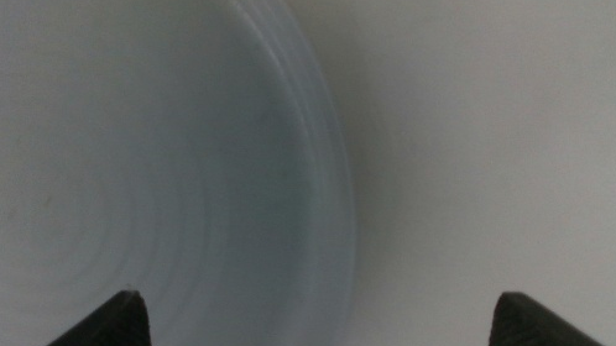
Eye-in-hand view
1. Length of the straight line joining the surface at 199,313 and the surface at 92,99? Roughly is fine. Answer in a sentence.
Taking depth into account, the surface at 199,313 and the surface at 92,99 are 73 mm apart.
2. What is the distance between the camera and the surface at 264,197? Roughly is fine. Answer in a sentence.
The range from the camera to the surface at 264,197 is 168 mm.
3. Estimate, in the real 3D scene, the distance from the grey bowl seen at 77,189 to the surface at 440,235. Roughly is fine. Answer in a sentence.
The 3D distance between the grey bowl seen at 77,189 and the surface at 440,235 comes to 110 mm.
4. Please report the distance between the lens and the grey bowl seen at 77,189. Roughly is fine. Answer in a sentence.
From where the picture was taken, the grey bowl seen at 77,189 is about 168 mm away.
